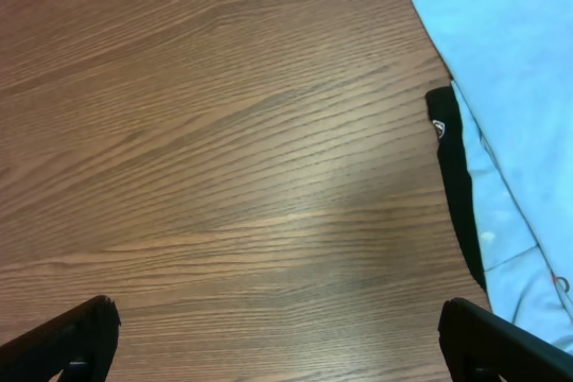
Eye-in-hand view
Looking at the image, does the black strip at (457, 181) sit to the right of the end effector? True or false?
True.
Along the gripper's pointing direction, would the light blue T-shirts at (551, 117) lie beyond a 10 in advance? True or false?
False.
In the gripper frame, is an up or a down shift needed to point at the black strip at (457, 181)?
To aim directly at the black strip at (457, 181), the end effector must shift, in its own frame, down.
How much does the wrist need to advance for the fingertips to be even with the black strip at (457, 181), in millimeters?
The black strip at (457, 181) lies ahead of the gripper tips, along the gripper axis, by 207 mm.
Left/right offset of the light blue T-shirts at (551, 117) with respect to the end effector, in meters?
To line the gripper up with the light blue T-shirts at (551, 117), it needs to move 0.215 m right.
